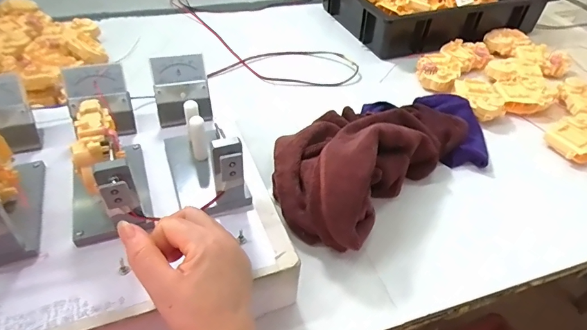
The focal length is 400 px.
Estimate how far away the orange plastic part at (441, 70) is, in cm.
70.4
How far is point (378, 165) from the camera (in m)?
0.461
